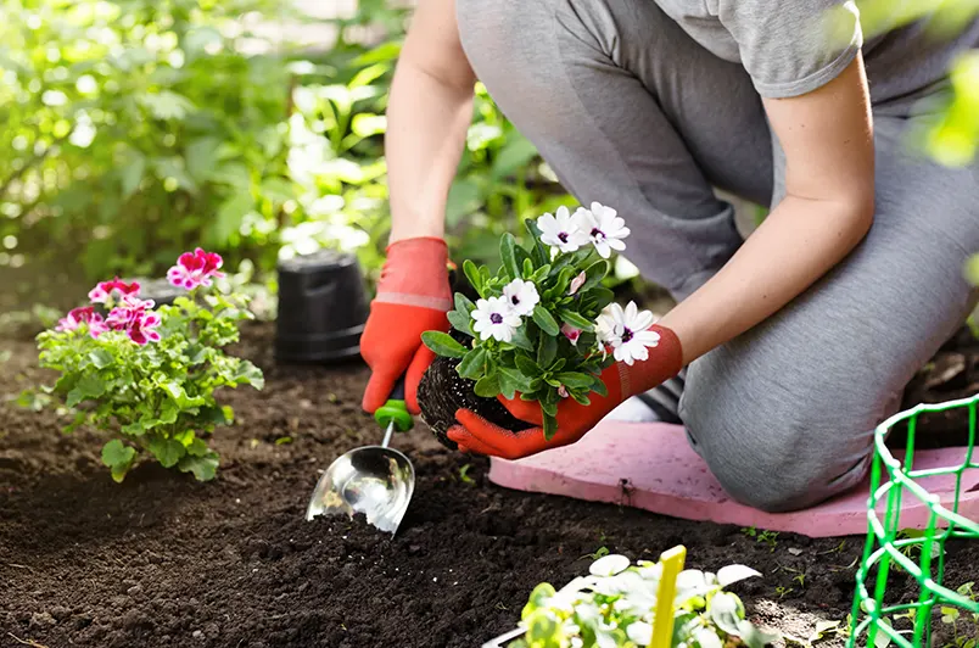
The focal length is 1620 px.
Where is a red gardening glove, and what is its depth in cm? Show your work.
Location: (569, 407)
Opposite edges: (464, 451), (681, 358)
Span in the image = sqrt((681 - 464)^2 + (451 - 358)^2) = 236 px
Physical span: about 19.0 cm
Depth = focal length * physical span / span in the image = 1620 * 19.0 / 236 = 130.4 cm
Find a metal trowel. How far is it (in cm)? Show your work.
Location: (370, 475)
Opposite edges: (347, 515), (403, 378)
Span in the image = sqrt((403 - 347)^2 + (515 - 378)^2) = 148 px
Physical span: about 13.3 cm
Depth = focal length * physical span / span in the image = 1620 * 13.3 / 148 = 145.6 cm
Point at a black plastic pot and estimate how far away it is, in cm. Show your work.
Location: (320, 308)
Opposite edges: (309, 362), (331, 250)
Span in the image = sqrt((331 - 309)^2 + (362 - 250)^2) = 114 px
Physical span: about 13.0 cm
Depth = focal length * physical span / span in the image = 1620 * 13.0 / 114 = 184.7 cm
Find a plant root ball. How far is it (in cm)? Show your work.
Location: (456, 398)
Opposite edges: (418, 385), (524, 429)
Span in the image = sqrt((524 - 418)^2 + (429 - 385)^2) = 115 px
Physical span: about 9.4 cm
Depth = focal length * physical span / span in the image = 1620 * 9.4 / 115 = 132.4 cm
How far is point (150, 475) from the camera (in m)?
1.52
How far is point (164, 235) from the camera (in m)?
2.20
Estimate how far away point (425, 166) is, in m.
1.51
